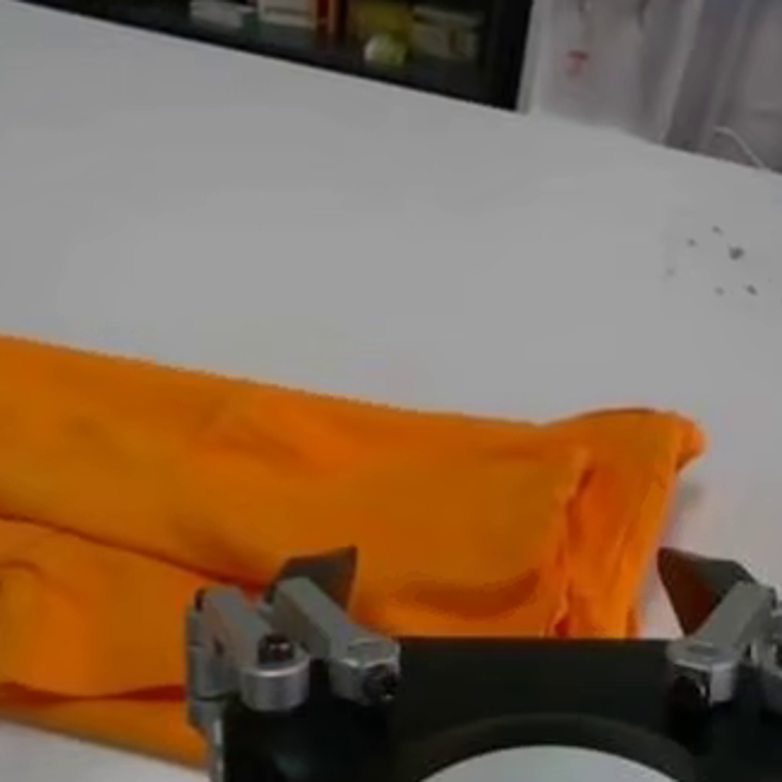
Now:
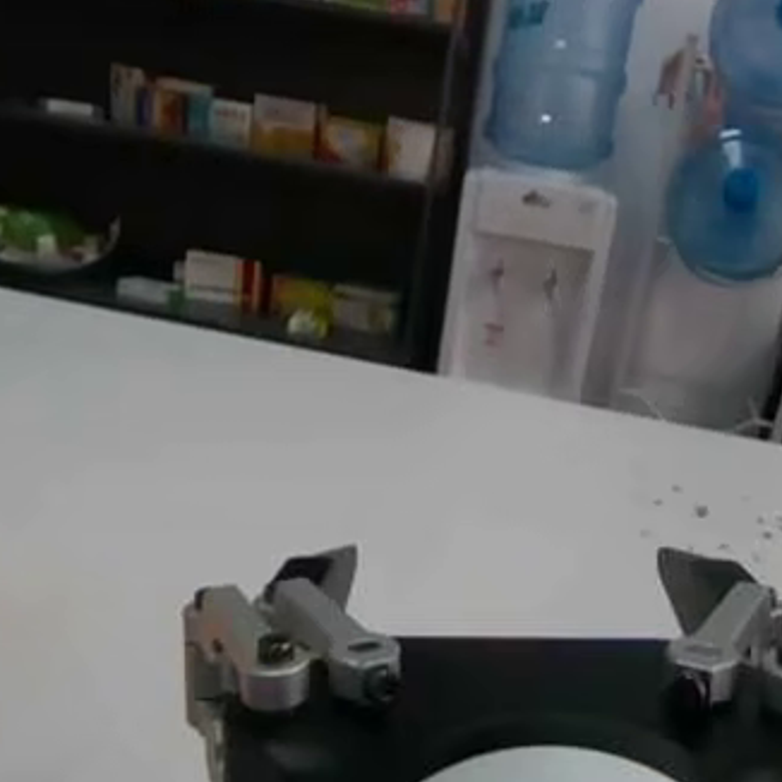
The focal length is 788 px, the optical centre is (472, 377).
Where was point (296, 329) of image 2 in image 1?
[371, 58]
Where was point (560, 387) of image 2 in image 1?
[646, 125]
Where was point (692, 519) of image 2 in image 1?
[726, 261]
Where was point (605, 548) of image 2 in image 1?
[629, 284]
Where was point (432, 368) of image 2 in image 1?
[511, 103]
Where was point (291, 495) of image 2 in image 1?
[332, 225]
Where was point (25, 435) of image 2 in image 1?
[89, 163]
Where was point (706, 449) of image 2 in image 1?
[760, 192]
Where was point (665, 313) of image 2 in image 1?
[773, 39]
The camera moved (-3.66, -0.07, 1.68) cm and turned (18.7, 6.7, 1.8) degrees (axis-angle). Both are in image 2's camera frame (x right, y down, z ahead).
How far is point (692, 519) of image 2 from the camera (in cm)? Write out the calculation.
Match in image 1: (726, 261)
Lens distortion: small
Without the rotation = (726, 261) rotated by (-18.7, -6.7, -1.8) degrees = (628, 514)
Parallax in x = 628 − 692 = -64 px
Pixels from centre = 628 − 472 = 156 px
Depth = (focal length × move right − pixels from centre × move ahead) ÷ parallax = (788 × (-3.66) − 156 × 1.68) ÷ (-64) = (-2884.08 − 262.08) ÷ (-64) = -3146.16 ÷ (-64) = 49.2 cm
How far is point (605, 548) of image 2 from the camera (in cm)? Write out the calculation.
Match in image 1: (629, 284)
Lens distortion: small
Without the rotation = (629, 284) rotated by (-18.7, -6.7, -1.8) degrees = (537, 540)
Parallax in x = 537 − 605 = -68 px
Pixels from centre = 537 − 472 = 65 px
Depth = (focal length × move right − pixels from centre × move ahead) ÷ parallax = (788 × (-3.66) − 65 × 1.68) ÷ (-68) = (-2884.08 − 109.2) ÷ (-68) = -2993.28 ÷ (-68) = 44.0 cm
